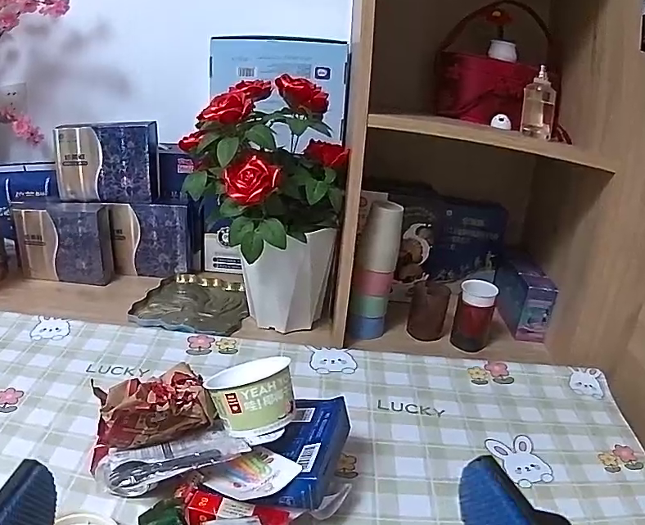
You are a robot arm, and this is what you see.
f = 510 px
(1) Which sits closer to the camera, pixel (155, 101) or pixel (167, 496), in this frame?
Solution: Pixel (167, 496).
(2) Which sits closer to the camera, pixel (178, 181) or pixel (187, 345), in this frame?
Solution: Pixel (187, 345).
(3) Which sits closer to the camera, pixel (167, 241) or pixel (158, 431), in this frame?
Solution: Pixel (158, 431).
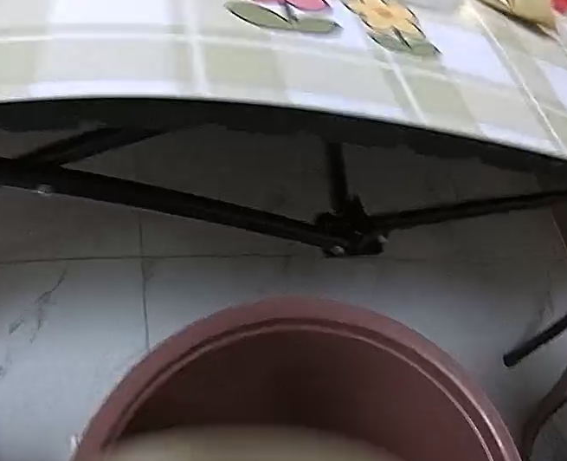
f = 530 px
(4) Which sits closer to the camera, pixel (445, 449) or pixel (315, 53), in this frame?
Solution: Pixel (315, 53).
(5) Which sits closer to the camera, pixel (444, 386) or pixel (132, 224), in this frame?
Solution: Pixel (444, 386).
(6) Which sits closer to the camera, pixel (426, 270) or pixel (256, 319), in this frame?
Solution: Pixel (256, 319).
